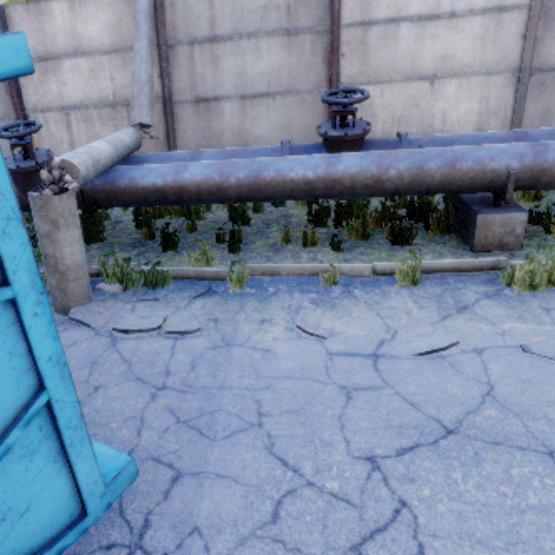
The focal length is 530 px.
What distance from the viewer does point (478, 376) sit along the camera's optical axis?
15.9ft

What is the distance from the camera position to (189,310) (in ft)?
19.8

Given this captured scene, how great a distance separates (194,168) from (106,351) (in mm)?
3060

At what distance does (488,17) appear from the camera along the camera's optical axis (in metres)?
9.14

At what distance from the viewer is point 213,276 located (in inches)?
268

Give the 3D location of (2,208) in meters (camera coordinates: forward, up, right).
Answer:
(2.31, 0.32, -1.27)

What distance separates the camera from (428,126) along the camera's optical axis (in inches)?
386

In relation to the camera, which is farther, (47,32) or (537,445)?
(47,32)

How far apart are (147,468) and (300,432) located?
118cm

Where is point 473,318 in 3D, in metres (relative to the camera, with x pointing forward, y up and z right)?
(5.80, -0.42, 1.90)

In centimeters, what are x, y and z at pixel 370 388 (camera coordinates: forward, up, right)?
(466, -94, 74)

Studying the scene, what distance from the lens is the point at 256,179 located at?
7133 millimetres

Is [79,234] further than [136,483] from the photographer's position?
Yes

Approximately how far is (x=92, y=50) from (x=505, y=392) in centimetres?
852

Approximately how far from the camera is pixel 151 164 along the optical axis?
24.2 feet

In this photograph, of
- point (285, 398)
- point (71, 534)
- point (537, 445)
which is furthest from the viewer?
point (285, 398)

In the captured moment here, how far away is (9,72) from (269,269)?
483 centimetres

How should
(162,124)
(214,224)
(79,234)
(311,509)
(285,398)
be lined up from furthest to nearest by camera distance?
1. (162,124)
2. (214,224)
3. (79,234)
4. (285,398)
5. (311,509)

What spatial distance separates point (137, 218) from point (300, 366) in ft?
16.0

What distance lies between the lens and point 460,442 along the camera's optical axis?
4.07 meters

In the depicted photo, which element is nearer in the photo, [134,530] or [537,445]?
[134,530]

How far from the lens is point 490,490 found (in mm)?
3648

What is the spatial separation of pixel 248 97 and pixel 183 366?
617 cm
